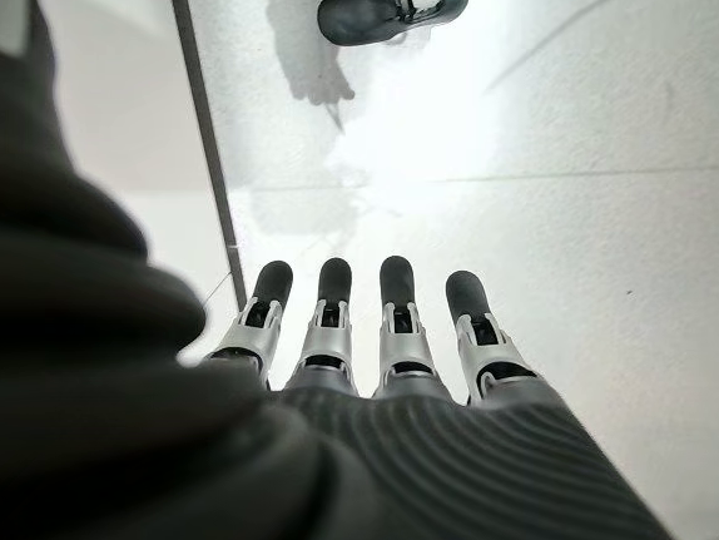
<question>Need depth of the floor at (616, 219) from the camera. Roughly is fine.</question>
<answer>22 in or so.</answer>
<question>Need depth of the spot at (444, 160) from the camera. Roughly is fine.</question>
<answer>21 in or so.</answer>
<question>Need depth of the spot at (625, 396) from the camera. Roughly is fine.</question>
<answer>26 in or so.</answer>
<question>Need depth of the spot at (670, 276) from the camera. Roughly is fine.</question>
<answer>22 in or so.</answer>
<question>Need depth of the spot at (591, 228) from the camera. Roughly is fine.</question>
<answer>22 in or so.</answer>
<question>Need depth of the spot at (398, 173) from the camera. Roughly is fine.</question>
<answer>22 in or so.</answer>
